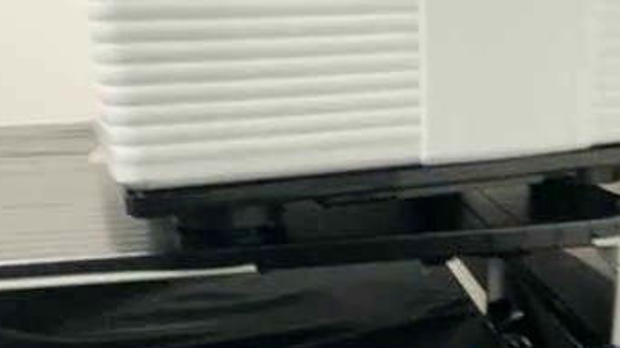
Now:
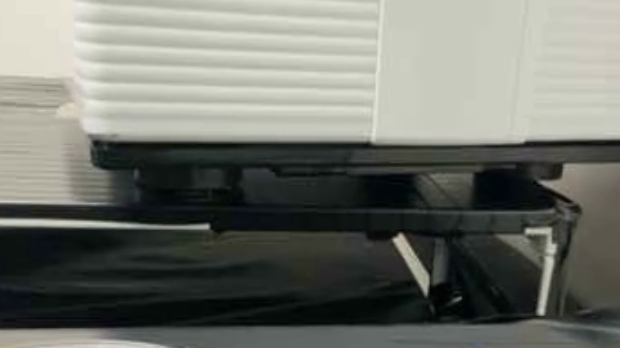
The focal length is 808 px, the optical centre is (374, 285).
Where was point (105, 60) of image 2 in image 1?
[130, 103]
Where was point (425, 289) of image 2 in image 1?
[482, 308]
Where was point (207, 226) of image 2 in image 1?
[251, 267]
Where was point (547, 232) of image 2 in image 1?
[619, 242]
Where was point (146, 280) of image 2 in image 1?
[192, 321]
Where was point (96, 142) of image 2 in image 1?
[129, 190]
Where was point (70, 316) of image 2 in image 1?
out of view
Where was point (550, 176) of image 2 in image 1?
[613, 179]
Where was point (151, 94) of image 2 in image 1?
[183, 134]
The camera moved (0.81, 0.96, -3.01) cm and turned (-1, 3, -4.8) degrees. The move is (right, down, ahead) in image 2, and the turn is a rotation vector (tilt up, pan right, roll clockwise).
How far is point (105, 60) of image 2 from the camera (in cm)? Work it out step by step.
Same point in image 1: (130, 103)
Lens distortion: small
Corrected for the turn = (130, 103) rotated by (1, -3, 4.8) degrees = (99, 63)
Parallax in x = 99 - 105 = -6 px, too small to triangulate
Depth ~ 33.0 cm
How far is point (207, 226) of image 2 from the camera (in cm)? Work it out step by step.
Same point in image 1: (251, 267)
Lens distortion: small
Corrected for the turn = (251, 267) rotated by (1, -3, 4.8) degrees = (210, 241)
Parallax in y = 241 - 226 = 15 px
Pixels from centre = 241 - 285 = -44 px
Depth = (focal length * move down - pixels from centre * move ahead) / parallax = (808 * 0.96 - (-44) * (-3.01)) / 15 = (775.68 - 132.44) / 15 = 643.24 / 15 = 42.9 cm
